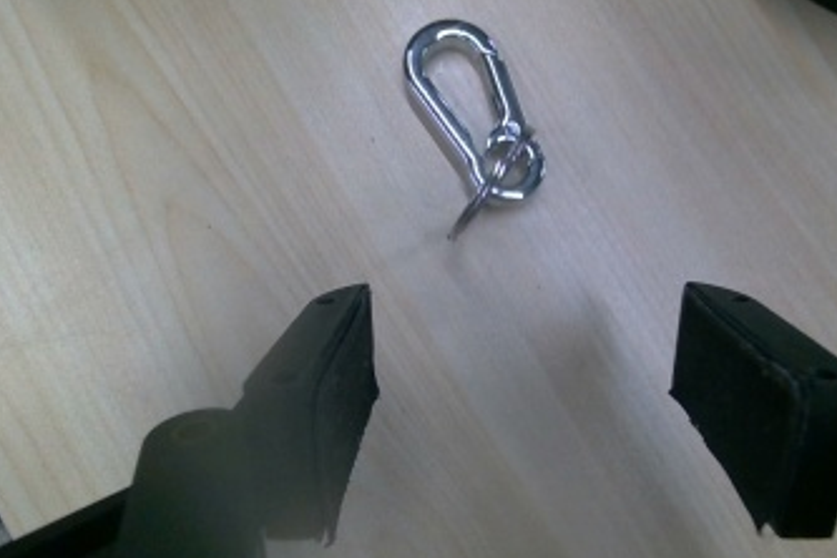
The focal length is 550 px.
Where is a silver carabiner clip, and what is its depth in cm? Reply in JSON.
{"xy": [511, 149], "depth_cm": 13.4}
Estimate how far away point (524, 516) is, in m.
0.13
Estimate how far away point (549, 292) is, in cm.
13.4
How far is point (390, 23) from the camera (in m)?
0.14
